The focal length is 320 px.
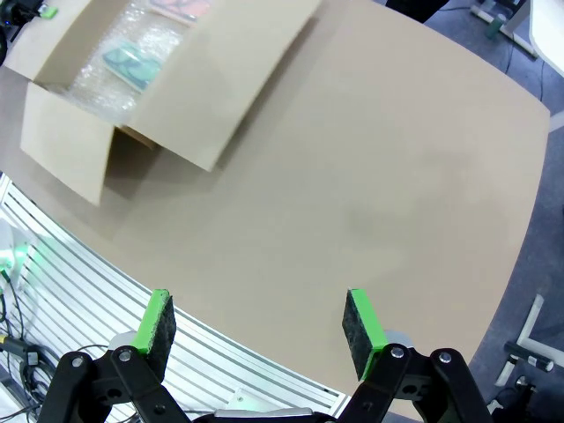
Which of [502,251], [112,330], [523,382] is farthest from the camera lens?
[523,382]

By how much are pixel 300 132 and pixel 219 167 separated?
0.12m

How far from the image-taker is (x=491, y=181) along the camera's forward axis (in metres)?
0.42

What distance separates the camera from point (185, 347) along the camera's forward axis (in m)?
0.56

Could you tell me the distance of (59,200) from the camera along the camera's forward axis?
0.46 meters

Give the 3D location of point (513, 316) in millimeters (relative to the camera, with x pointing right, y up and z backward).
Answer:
(1126, -484, -1213)

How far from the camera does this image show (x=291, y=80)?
44.9cm

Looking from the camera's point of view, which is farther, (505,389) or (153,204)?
(505,389)

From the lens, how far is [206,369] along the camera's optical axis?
554mm

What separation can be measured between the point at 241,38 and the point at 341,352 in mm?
434

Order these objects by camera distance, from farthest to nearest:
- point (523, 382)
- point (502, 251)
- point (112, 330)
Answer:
1. point (523, 382)
2. point (112, 330)
3. point (502, 251)

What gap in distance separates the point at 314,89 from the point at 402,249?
264 mm

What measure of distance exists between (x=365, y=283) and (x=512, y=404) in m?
1.53

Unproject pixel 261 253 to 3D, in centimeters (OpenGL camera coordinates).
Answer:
(-2.8, -4.8, -42.8)

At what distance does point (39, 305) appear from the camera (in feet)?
1.92

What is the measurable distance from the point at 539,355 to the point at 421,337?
44.81 inches

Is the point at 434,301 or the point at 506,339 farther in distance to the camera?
the point at 506,339

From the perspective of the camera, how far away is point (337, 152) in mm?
434

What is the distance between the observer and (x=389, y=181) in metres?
0.43

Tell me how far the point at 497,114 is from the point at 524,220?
0.594ft

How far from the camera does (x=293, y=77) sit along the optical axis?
1.475 feet

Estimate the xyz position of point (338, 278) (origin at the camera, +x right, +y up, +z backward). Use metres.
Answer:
(0.076, -0.082, -0.419)

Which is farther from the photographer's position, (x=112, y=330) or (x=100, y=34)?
(x=112, y=330)
